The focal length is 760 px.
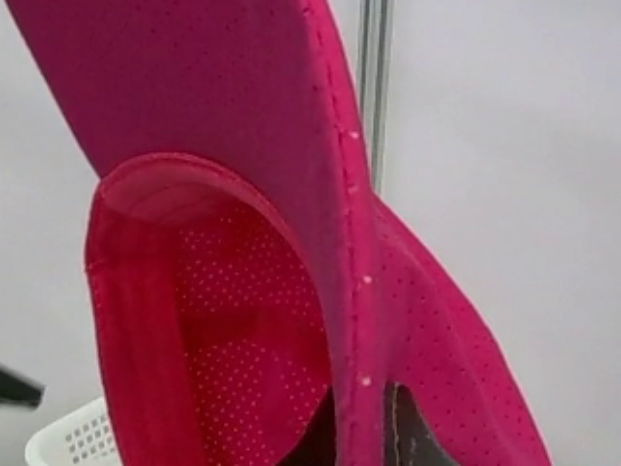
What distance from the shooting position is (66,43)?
0.576 ft

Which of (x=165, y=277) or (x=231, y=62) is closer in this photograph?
(x=231, y=62)

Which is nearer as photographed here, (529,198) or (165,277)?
(165,277)

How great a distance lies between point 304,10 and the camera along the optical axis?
0.360 ft

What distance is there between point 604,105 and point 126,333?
58.9 cm

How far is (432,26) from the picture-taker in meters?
0.875

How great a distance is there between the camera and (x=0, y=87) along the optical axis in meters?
0.742

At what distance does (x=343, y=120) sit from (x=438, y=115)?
81.8 cm

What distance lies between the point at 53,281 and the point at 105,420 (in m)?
0.162

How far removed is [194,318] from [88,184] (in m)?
0.620

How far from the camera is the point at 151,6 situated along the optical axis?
0.152 metres

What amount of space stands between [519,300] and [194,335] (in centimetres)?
66.6

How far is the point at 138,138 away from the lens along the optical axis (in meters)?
0.187

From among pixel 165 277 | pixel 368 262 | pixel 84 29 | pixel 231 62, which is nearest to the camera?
pixel 368 262

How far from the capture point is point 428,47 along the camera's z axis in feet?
2.916

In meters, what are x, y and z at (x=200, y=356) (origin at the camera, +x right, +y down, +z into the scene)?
(-0.035, 0.040, 0.243)

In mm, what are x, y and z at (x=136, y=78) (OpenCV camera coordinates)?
(-37, -33, 171)

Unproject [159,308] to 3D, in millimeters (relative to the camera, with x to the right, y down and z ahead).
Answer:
(-48, 24, 244)

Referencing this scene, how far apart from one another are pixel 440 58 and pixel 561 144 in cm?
19.4

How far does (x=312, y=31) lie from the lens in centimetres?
10.9

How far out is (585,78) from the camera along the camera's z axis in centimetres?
71.8

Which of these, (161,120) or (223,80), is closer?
(223,80)

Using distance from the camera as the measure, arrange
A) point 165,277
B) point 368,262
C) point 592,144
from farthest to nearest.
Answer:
point 592,144
point 165,277
point 368,262
